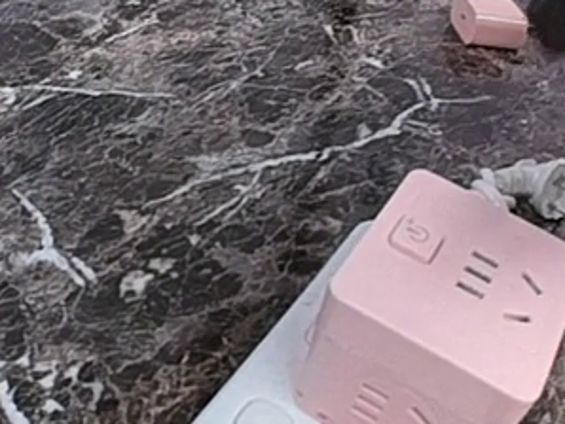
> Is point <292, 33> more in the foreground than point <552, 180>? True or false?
False.
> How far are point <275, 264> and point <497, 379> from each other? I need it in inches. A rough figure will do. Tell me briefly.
The direct distance between point <275, 264> and point <497, 379> works out to 6 inches.
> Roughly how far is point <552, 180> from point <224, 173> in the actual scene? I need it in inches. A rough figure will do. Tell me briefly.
The 3D distance between point <552, 180> and point <224, 173> comes to 6 inches.
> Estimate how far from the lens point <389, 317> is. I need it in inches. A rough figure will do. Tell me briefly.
The camera is separated from point <389, 317> by 6 inches.
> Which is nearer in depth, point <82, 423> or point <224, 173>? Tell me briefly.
Of point <224, 173> and point <82, 423>, the one nearer the lens is point <82, 423>.
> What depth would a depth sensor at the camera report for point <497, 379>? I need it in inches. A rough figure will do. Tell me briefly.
Seen from the camera, point <497, 379> lies at a depth of 6 inches.
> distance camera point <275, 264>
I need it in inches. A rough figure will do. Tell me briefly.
The range from the camera to point <275, 264> is 11 inches.
